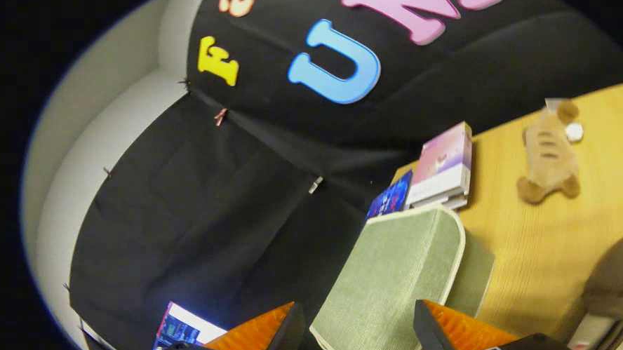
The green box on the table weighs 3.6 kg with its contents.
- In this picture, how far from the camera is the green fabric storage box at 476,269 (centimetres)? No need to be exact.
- Approximately 25 cm.
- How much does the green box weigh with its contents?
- 3.6 kg
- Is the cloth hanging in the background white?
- No, the cloth in the background is black.
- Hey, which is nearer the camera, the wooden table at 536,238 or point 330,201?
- Pretty sure it's the wooden table at 536,238.
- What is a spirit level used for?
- A spirit level is used to check whether a surface is perfectly horizontal or vertical.
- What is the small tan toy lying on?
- On the wooden table.
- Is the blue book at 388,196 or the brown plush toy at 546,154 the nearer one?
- Should be the brown plush toy.
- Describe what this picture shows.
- A tilted view from a gripper with orange-tipped fingers shows a wooden table holding a green box, some books and a tan toy, in front of a black cloth with colourful letters.
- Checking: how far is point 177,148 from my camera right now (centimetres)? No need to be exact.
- The camera is 122 cm from point 177,148.
